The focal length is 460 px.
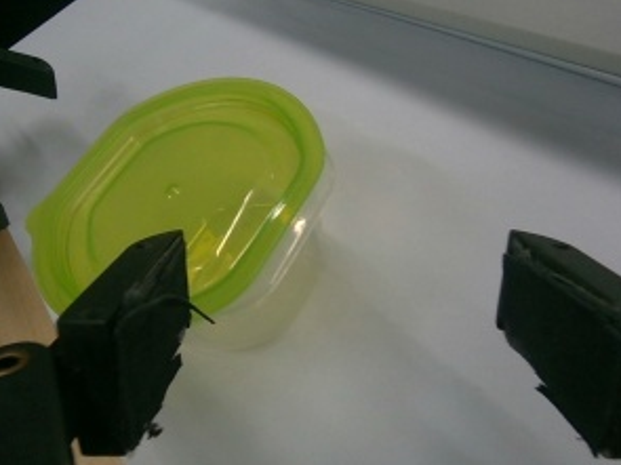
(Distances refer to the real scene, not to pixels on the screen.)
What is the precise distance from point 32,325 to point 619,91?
0.305m

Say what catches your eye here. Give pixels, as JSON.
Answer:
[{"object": "tub", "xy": [184, 203]}]

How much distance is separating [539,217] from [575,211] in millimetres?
12

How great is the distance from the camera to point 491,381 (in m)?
0.149

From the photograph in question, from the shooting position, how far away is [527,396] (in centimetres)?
14.4

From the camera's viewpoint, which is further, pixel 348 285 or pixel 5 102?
pixel 5 102

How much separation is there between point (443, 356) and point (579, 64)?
140mm

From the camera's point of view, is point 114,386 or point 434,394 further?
point 434,394

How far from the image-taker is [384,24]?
0.266 m

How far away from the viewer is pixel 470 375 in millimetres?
152

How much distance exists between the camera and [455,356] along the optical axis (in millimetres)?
157

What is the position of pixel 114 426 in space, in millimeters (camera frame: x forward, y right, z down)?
(70, -30, 30)

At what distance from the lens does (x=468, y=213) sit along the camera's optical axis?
7.26 inches

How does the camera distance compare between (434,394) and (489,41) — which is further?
(489,41)

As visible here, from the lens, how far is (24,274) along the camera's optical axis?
260mm

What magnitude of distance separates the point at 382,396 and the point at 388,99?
146mm

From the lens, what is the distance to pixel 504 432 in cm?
14.1

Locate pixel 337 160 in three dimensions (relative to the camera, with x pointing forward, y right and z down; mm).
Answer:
(222, 13, -35)
